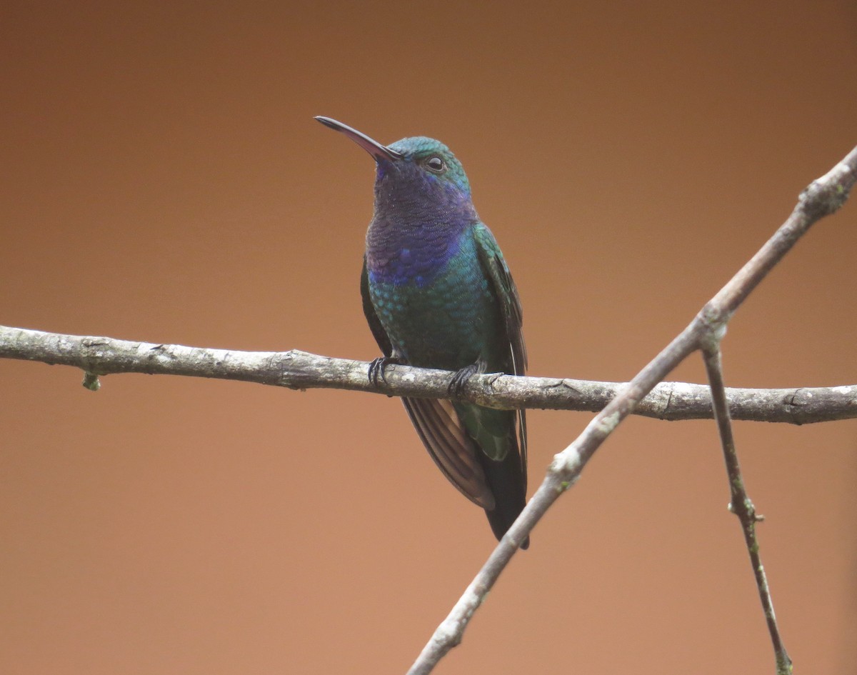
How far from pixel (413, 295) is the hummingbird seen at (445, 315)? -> 0.7 cm
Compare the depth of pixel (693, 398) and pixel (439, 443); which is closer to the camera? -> pixel (693, 398)
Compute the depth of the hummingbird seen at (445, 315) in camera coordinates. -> 23.4 cm
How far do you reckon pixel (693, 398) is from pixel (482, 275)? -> 6.6 cm
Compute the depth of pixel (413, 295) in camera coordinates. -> 23.4 cm
